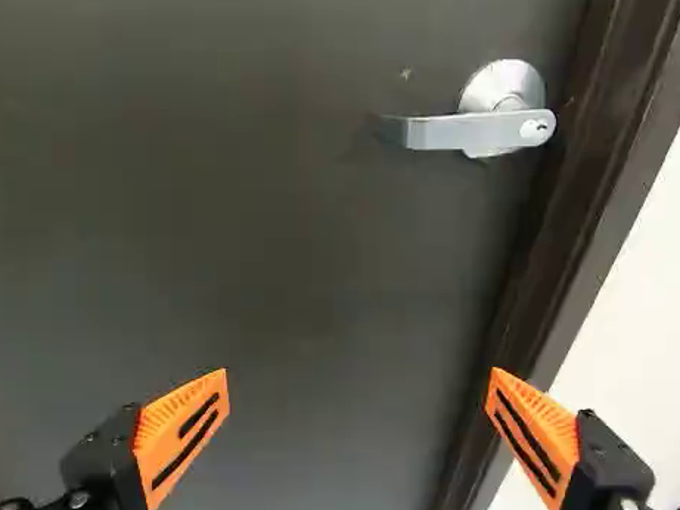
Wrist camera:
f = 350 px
Query: Please report the distance between the lens and the surface at (12,159). Roughly is fine. Reply in plain English.
Result: The camera is 32cm from the surface at (12,159).
Query: From this vantage point, how far off is the surface at (540,319)? Roughly is fine. Reply in plain English.
Result: 39cm, roughly.
Query: What's farther from the viewpoint: the surface at (78,254) or the surface at (455,381)? Reply in plain English.
Result: The more distant is the surface at (455,381).
Query: How far into the scene is the surface at (219,81), counting from the camera? Roughly is fine. Reply in plain English.
Result: 31cm.
Query: What is the Euclidean distance between the surface at (618,87) and the surface at (78,254)? Roughly is fine. Reply in plain English.
Result: ~51cm
Query: how far is it the surface at (12,159) to the surface at (540,319)
Roughly is fine. Reply in plain English.
Result: It's about 54cm.
Query: what depth is the surface at (618,87) at
Roughly is fine. Reply in plain English.
Result: Close to 29cm.
Query: Depth reading at the surface at (453,100)? Roughly is fine. Reply in plain English.
Result: About 34cm from the camera.
